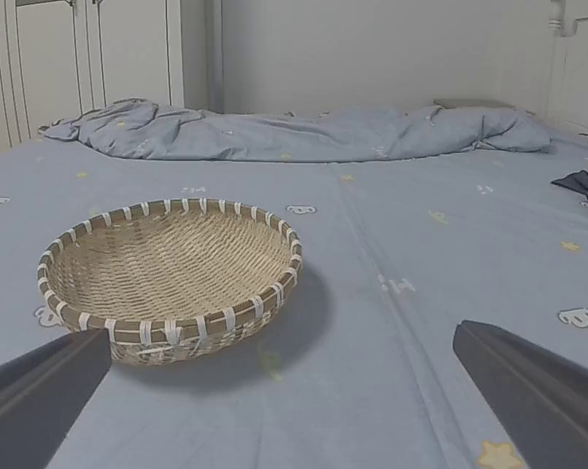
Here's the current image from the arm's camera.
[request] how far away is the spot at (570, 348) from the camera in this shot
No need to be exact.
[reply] ~358 millimeters
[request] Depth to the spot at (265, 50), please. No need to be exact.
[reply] ~1713 millimeters
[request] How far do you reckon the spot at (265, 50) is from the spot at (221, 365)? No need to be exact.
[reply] ~1702 millimeters
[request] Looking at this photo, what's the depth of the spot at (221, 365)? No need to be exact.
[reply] ~359 millimeters
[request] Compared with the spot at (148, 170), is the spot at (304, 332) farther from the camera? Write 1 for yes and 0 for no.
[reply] 0
